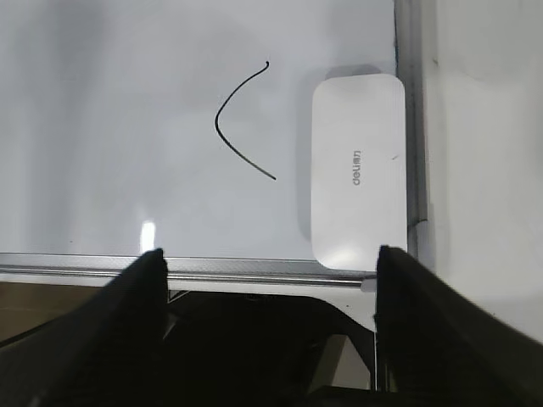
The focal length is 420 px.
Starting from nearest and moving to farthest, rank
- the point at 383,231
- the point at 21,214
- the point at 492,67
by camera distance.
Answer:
the point at 383,231 → the point at 492,67 → the point at 21,214

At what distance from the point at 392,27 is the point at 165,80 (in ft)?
0.602

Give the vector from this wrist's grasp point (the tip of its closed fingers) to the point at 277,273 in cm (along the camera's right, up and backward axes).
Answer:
(0.4, -3.8, -18.6)

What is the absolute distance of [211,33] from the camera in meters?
0.341

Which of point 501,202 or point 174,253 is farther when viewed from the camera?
point 174,253

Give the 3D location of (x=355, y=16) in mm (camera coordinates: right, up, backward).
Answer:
(61, 127, -310)

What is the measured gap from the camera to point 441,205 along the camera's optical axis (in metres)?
0.291

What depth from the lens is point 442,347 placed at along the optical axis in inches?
3.14

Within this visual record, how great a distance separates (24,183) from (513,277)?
40.4 cm

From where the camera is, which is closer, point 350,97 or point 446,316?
point 446,316

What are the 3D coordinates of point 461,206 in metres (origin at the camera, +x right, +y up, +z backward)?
(0.129, -0.013, -0.288)

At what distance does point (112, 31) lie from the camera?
0.368 m

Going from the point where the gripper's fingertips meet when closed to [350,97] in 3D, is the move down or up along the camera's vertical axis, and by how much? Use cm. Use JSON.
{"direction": "up", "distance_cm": 8.6}

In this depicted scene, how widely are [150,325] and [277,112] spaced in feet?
0.772

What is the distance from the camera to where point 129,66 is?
0.360 m

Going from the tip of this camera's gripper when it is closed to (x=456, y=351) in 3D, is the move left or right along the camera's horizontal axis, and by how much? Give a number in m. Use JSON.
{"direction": "right", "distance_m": 0.033}

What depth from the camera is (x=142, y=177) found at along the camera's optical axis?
34.7 centimetres

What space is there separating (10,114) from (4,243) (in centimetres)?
12.0

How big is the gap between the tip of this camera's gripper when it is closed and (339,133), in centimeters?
17.2

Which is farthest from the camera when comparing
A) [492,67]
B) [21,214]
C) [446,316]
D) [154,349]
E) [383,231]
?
[21,214]

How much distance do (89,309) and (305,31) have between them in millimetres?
282

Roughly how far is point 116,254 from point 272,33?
0.722ft

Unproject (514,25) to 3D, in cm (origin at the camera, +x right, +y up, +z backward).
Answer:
(16.5, 11.2, -28.8)

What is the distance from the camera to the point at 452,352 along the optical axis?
7.6 centimetres

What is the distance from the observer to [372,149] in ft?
0.875

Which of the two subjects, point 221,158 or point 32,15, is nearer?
point 221,158

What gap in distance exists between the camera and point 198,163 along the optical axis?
334 millimetres
